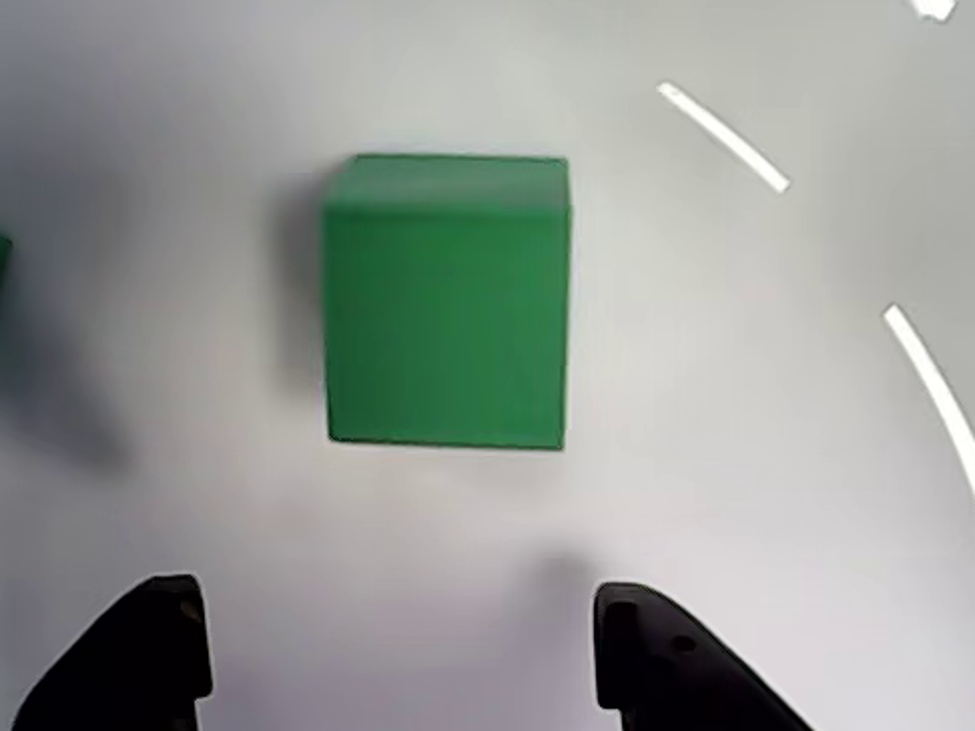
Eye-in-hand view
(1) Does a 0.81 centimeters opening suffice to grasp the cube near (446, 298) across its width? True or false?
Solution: False
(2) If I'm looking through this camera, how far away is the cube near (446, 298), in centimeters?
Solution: About 8.7 centimeters.
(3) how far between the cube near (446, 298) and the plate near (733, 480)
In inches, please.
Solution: Looks like 1.7 inches.
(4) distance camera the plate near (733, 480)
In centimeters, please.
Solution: Approximately 11.2 centimeters.
